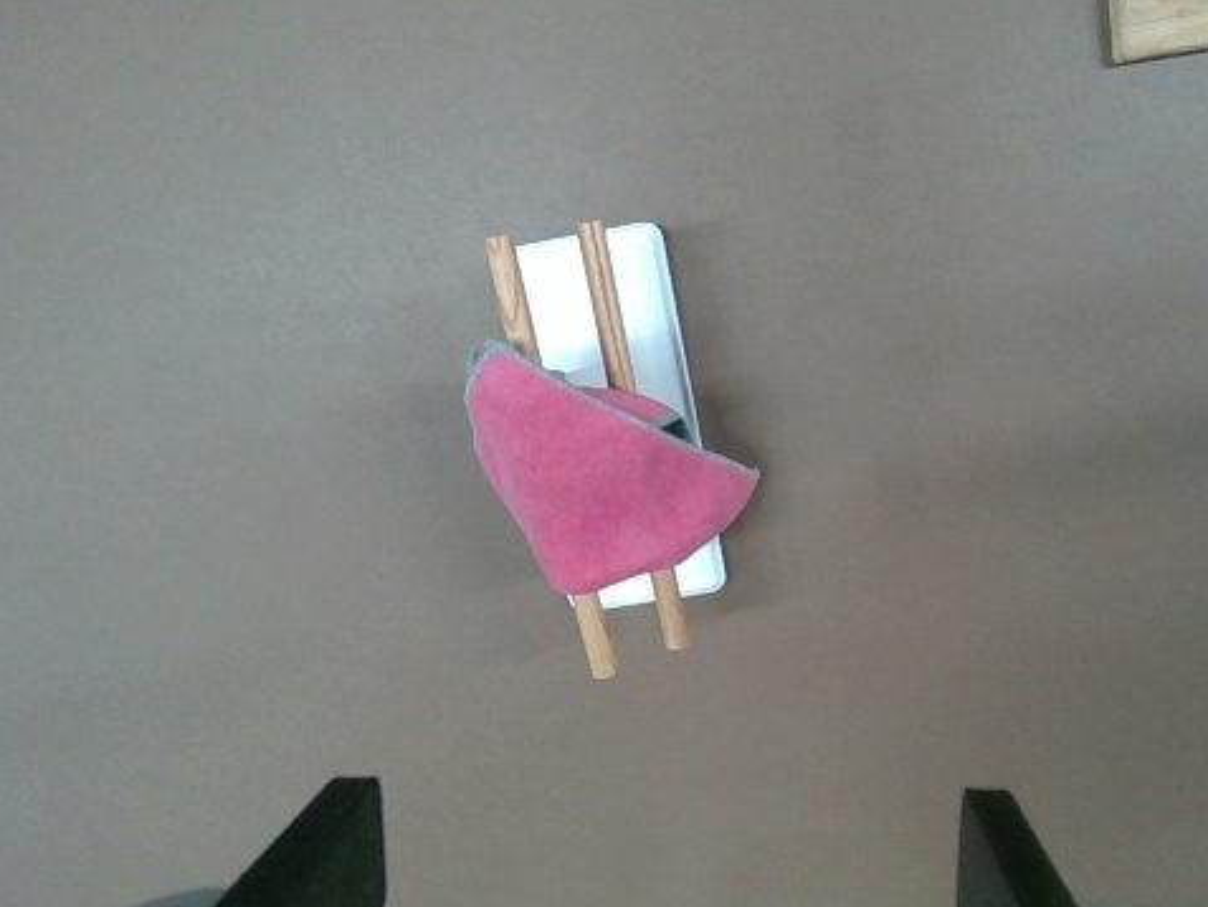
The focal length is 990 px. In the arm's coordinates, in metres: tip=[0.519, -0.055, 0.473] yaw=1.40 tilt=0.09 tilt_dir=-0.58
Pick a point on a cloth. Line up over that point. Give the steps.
Cloth: at (591, 475)
Going straight down, the gripper lands at: (746, 441)
Error right in the image ≈ -0.076 m
Error up in the image ≈ 0.003 m
Image right, in the arm's axes = (cos(yaw), sin(yaw)) = (cos(1.40), sin(1.40)) = (0.170, 0.985)
Image up, in the arm's axes = (-sin(yaw), cos(yaw)) = (-0.985, 0.170)
Move = error right * image right + error up * image up = -0.076 * (0.170, 0.985) + 0.003 * (-0.985, 0.170) = (-0.016, -0.074) m
Target = tip + move = (0.519, -0.055) + (-0.016, -0.074) = (0.503, -0.129) m
Length of the move = sqrt((-0.016)^2 + (-0.074)^2) = 0.076 m
Lined up before moving (within 0.02 m)? 0.076 >= 0.02, so no
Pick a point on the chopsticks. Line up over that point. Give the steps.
Chopsticks: at (593, 614)
Going straight down, the gripper lands at: (746, 441)
Error right in the image ≈ -0.080 m
Error up in the image ≈ -0.075 m
Image right, in the arm's axes = (cos(yaw), sin(yaw)) = (cos(1.40), sin(1.40)) = (0.170, 0.985)
Image up, in the arm's axes = (-sin(yaw), cos(yaw)) = (-0.985, 0.170)
Move = error right * image right + error up * image up = -0.080 * (0.170, 0.985) + (-0.075) * (-0.985, 0.170) = (0.060, -0.092) m
Target = tip + move = (0.519, -0.055) + (0.060, -0.092) = (0.579, -0.147) m
Length of the move = sqrt(0.060^2 + (-0.092)^2) = 0.110 m
Lined up before moving (within 0.02 m)? 0.110 >= 0.02, so no
